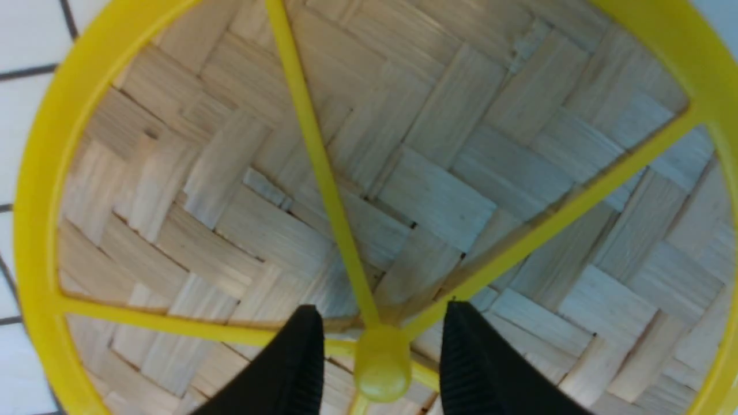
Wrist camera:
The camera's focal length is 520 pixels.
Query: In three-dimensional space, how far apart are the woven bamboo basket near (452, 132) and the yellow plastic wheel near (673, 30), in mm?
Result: About 56 millimetres.
